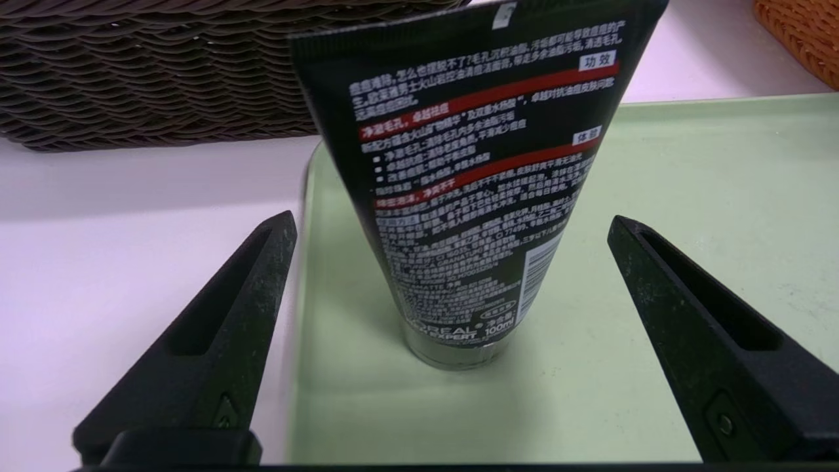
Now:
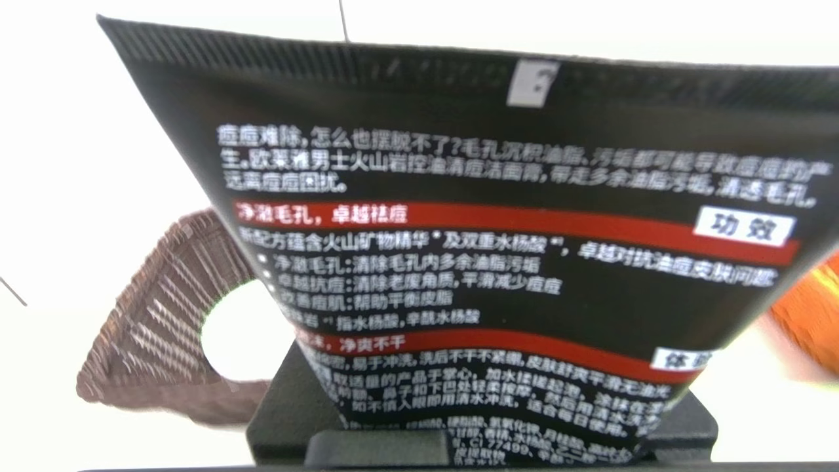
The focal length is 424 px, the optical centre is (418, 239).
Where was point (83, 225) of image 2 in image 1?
out of view
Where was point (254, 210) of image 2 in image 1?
moved
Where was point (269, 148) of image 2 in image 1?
moved
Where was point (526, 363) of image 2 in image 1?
moved
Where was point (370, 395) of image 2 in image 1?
moved
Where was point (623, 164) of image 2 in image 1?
moved
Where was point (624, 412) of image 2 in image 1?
moved
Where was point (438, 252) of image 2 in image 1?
moved
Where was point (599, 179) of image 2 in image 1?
moved
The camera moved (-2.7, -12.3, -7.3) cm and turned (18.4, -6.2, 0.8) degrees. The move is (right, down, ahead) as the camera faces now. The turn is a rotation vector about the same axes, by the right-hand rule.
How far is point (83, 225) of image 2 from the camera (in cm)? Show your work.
Same point in image 1: out of view, so can't triangulate
Depth by eye ≈ 40.3 cm
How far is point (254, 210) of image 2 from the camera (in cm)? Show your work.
Same point in image 1: it moved, so can't triangulate
Depth by eye ≈ 6.6 cm
